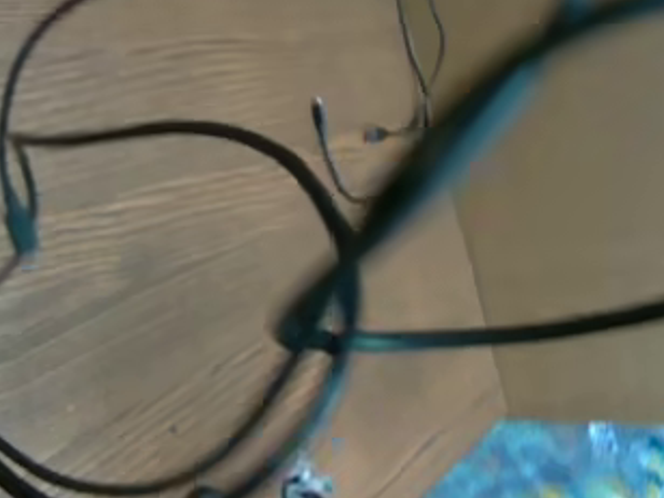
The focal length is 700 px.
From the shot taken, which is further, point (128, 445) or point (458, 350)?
point (458, 350)

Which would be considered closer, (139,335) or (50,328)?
(50,328)

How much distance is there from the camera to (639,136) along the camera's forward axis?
81.8 centimetres

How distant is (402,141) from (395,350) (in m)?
0.260

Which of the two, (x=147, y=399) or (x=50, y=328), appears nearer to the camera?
(x=50, y=328)

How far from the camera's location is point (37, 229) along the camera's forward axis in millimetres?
500

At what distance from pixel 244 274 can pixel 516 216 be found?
42.3cm

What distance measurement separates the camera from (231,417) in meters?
0.617

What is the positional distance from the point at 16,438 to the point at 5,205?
0.541ft

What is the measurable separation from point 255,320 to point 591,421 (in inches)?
20.69

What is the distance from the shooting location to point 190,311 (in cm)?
59.9

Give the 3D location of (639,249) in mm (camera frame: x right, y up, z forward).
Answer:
(354, -1, 850)

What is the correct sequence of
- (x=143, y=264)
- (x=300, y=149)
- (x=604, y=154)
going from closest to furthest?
(x=143, y=264), (x=300, y=149), (x=604, y=154)

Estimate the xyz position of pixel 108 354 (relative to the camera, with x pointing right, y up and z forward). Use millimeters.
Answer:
(-175, -82, 531)

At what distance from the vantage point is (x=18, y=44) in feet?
1.667

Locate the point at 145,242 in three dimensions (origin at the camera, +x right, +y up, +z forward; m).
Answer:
(-0.156, 0.005, 0.573)

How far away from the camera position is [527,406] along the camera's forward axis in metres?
0.992

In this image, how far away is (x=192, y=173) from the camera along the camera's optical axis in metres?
0.623

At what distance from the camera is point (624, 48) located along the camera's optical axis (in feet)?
2.635

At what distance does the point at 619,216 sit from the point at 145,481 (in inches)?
24.25

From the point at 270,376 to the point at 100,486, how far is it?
7.90 inches

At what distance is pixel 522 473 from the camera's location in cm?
104.2

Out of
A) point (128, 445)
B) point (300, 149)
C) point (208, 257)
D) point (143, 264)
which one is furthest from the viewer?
point (300, 149)
